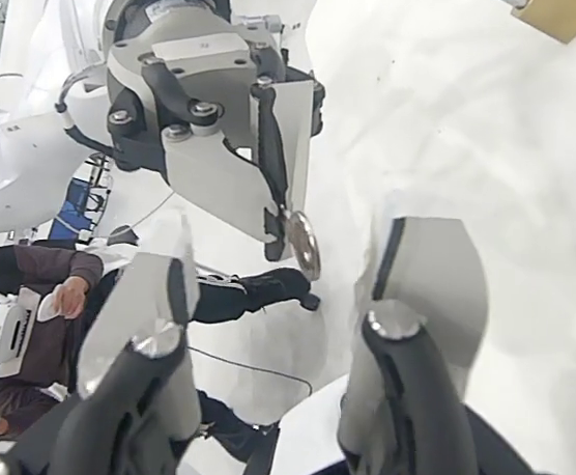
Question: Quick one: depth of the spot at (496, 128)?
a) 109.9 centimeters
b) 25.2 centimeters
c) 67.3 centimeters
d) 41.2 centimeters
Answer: b

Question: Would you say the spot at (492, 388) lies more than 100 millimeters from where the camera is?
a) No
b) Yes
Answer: b

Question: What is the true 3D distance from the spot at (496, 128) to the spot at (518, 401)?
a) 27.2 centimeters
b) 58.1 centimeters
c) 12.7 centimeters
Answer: c

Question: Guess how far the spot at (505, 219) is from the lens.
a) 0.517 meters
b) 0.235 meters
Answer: b

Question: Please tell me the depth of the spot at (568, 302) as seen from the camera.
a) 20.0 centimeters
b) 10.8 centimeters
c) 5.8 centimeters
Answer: a

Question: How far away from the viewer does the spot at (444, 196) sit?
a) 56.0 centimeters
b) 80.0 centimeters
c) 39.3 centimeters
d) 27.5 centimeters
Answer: d

